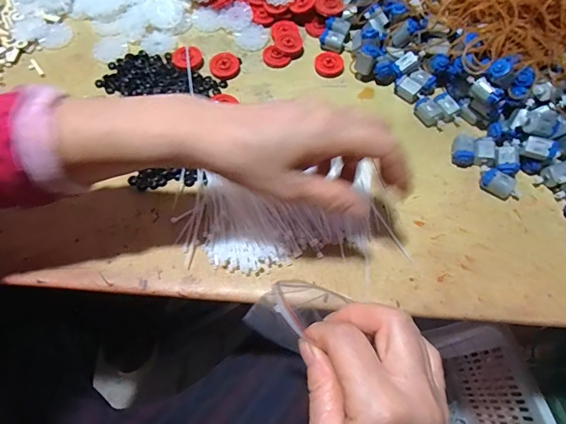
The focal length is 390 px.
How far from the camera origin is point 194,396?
1.523ft

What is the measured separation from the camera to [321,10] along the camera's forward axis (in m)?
0.452

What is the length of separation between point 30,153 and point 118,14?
31.4 cm

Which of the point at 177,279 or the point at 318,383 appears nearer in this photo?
the point at 318,383

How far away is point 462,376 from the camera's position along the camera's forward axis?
2.942 ft

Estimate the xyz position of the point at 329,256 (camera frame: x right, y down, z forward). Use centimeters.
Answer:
(4.0, 3.9, 34.1)

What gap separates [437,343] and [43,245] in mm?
890

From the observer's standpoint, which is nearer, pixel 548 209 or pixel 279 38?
pixel 548 209

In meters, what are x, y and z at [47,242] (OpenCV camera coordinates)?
(-0.212, 0.027, 0.350)

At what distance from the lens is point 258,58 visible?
449 mm

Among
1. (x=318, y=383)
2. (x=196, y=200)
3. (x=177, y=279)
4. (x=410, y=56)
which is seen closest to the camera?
(x=318, y=383)

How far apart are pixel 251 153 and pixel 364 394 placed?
0.146 m

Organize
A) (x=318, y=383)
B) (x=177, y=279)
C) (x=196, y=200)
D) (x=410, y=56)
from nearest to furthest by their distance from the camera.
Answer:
(x=318, y=383) < (x=177, y=279) < (x=196, y=200) < (x=410, y=56)

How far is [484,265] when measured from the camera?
1.103ft

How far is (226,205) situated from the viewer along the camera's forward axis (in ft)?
1.161

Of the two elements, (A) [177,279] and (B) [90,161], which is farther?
(A) [177,279]

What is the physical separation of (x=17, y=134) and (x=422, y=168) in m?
0.327

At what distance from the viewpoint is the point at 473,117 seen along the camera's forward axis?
1.307 feet

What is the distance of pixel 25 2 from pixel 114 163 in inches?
15.30

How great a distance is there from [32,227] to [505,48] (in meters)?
0.474

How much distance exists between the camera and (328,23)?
449 millimetres

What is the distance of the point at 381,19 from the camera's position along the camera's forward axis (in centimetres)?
43.3

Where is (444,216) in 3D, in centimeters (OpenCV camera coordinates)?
(14.9, 0.4, 36.0)
